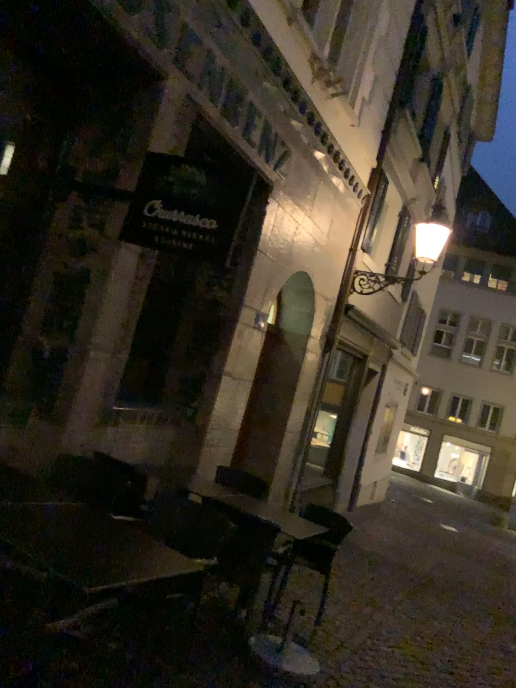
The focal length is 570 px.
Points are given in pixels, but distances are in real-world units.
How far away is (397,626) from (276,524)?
5.56ft

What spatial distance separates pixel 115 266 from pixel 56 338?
24.0 inches

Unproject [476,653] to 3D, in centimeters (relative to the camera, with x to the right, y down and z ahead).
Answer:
(175, 253, 453)

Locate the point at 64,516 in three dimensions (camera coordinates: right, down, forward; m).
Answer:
(-0.78, 0.72, 2.29)

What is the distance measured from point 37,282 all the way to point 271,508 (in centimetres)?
231

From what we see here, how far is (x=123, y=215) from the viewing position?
3564 mm

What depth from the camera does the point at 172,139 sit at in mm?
3920

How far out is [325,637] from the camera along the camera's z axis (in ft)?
13.1

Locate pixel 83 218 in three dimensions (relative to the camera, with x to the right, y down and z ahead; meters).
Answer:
(-1.16, -0.79, 3.79)

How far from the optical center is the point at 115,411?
4469 mm

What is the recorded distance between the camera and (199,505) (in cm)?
315

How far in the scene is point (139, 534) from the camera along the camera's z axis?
2.36 metres

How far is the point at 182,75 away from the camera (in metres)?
3.95

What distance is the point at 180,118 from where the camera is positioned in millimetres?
3984

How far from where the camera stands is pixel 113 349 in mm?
3895
